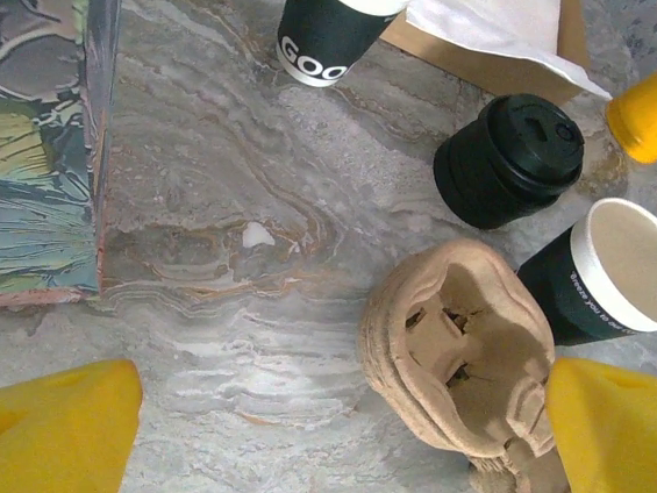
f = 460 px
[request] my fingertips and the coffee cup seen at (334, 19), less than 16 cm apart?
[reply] No
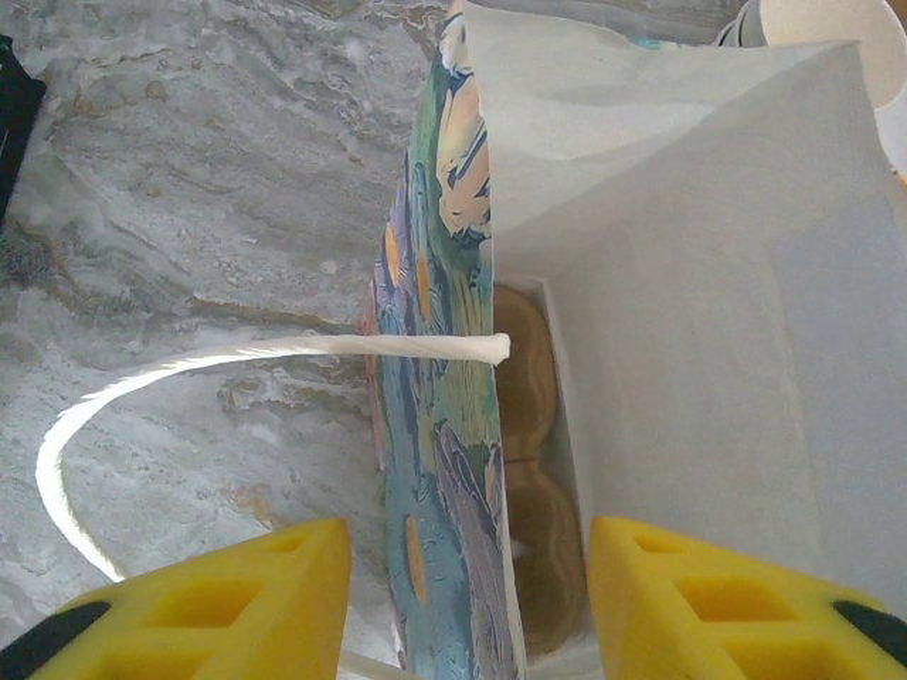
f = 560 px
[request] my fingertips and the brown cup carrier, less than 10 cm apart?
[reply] No
